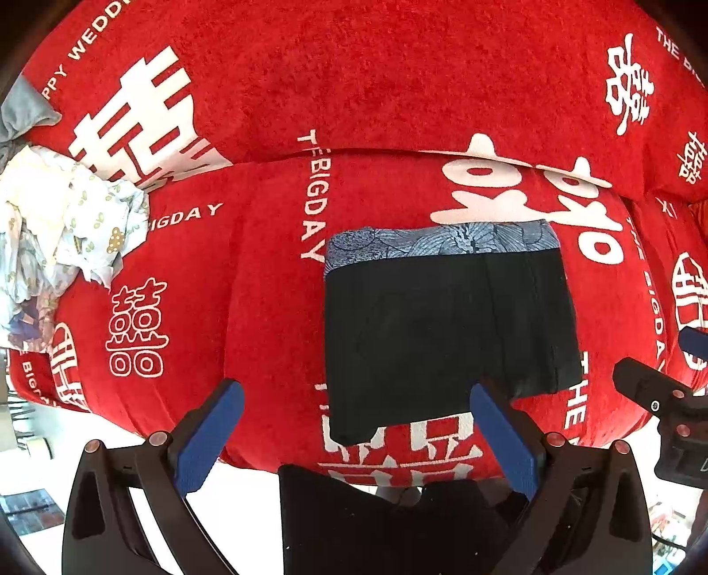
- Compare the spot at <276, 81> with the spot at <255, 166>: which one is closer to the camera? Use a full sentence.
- Out of the spot at <276, 81> and the spot at <255, 166>, closest to the camera is the spot at <276, 81>.
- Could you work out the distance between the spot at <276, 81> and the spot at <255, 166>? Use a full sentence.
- In the real scene, the spot at <276, 81> and the spot at <255, 166> are separated by 7.1 in, point to point.
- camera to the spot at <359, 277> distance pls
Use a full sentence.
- Looking through the camera, the spot at <359, 277> is about 10.2 in away.
